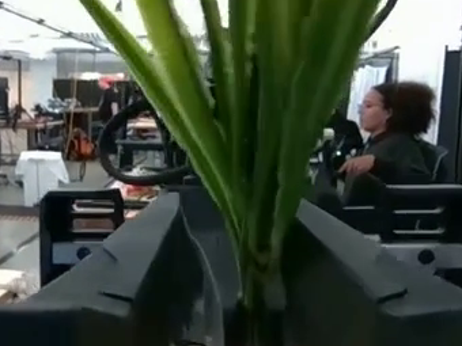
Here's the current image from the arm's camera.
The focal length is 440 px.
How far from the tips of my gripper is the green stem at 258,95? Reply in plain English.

About 3.7 centimetres.

